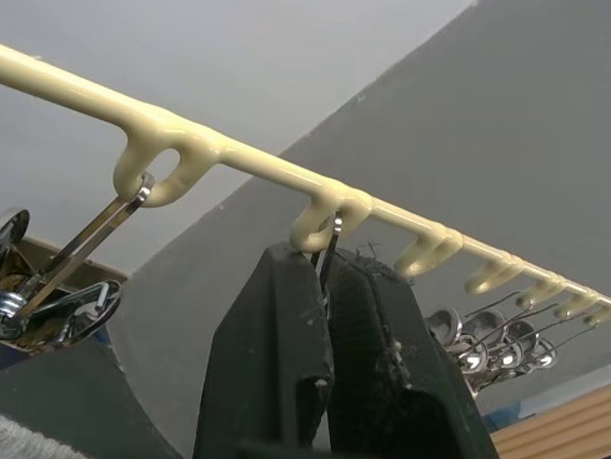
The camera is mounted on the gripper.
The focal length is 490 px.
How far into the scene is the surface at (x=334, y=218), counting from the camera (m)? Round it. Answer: 0.10 m
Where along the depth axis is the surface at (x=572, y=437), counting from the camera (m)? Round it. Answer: 0.39 m
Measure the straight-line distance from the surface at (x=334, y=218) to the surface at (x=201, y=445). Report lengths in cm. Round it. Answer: 5 cm
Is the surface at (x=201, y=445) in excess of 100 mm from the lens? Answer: nope
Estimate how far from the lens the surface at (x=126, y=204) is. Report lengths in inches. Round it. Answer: 4 in
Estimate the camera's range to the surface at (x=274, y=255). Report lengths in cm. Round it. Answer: 9 cm
